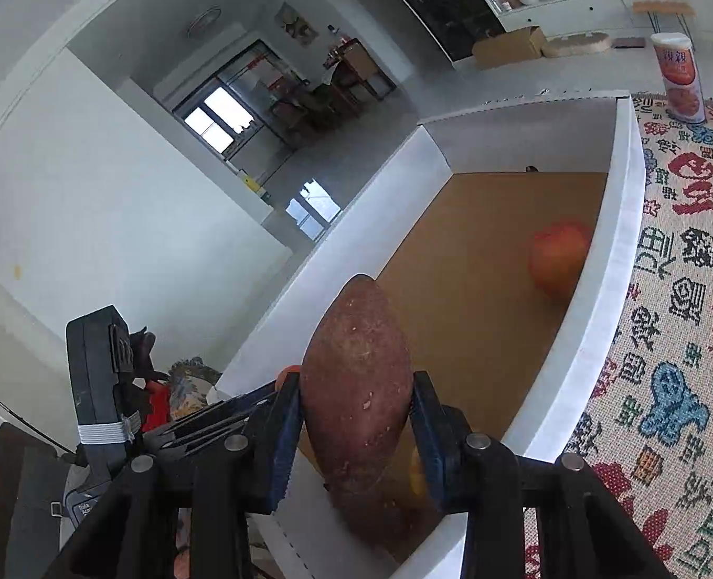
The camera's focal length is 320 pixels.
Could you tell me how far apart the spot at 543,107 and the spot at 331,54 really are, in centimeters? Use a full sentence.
A string stretched from the spot at 543,107 to the spot at 331,54 would measure 463.8 centimeters.
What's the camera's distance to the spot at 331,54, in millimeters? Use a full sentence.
The spot at 331,54 sits 3662 millimeters from the camera.
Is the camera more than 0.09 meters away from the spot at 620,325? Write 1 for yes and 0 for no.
1
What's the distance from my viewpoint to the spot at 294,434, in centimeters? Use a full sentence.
The spot at 294,434 appears at a camera distance of 9.2 centimeters.
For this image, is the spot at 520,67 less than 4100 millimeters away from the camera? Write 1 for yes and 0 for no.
1
